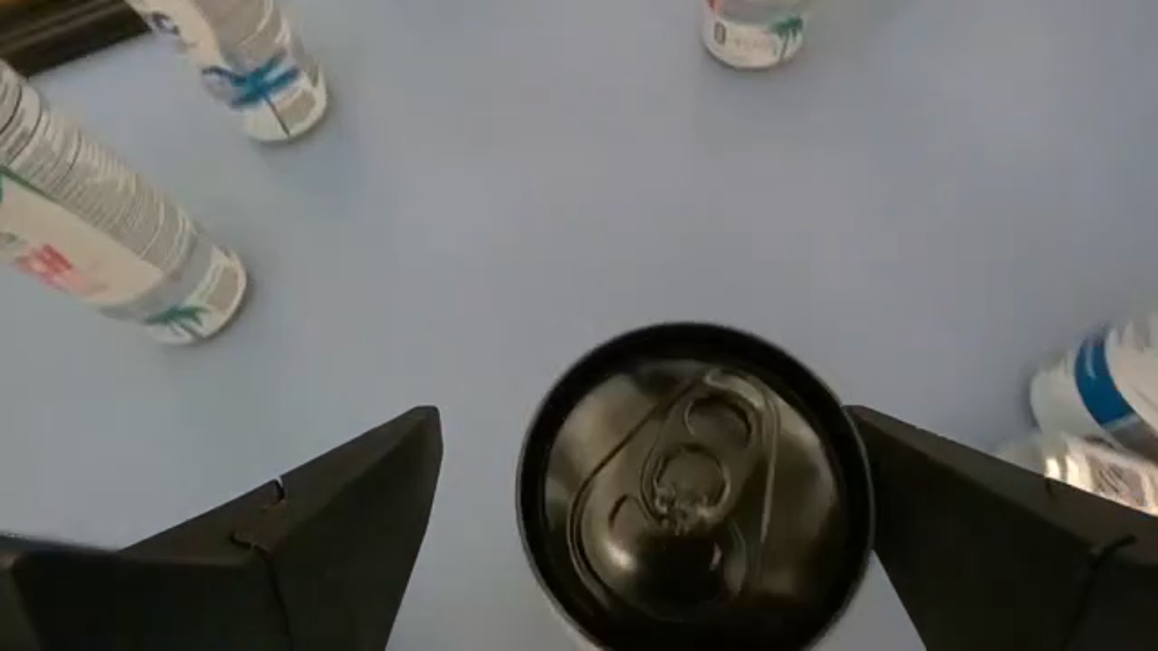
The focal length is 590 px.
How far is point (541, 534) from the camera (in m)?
0.096
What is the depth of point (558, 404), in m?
0.101
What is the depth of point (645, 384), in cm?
10.1
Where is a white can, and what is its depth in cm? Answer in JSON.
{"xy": [98, 235], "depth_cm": 23.3}
